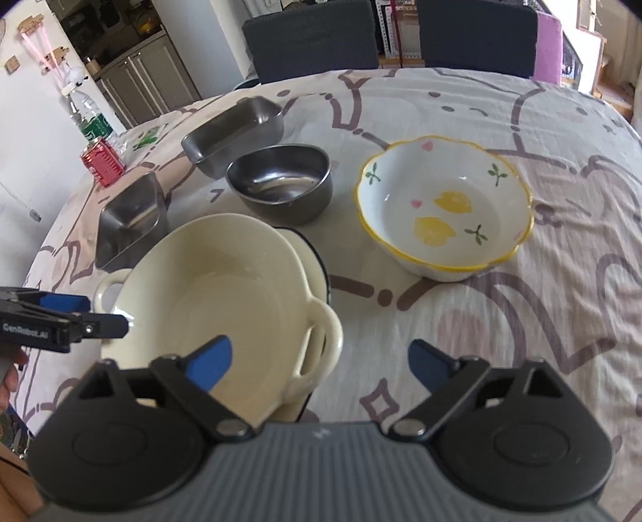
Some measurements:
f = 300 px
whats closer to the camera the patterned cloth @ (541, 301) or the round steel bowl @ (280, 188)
the patterned cloth
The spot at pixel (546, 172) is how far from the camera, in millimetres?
262 millimetres
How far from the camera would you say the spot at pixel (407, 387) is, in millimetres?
201 millimetres
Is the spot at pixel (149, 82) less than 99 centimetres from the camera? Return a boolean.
false
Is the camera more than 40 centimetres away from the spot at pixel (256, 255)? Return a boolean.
false
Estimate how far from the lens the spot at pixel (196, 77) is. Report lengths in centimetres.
195.6 centimetres
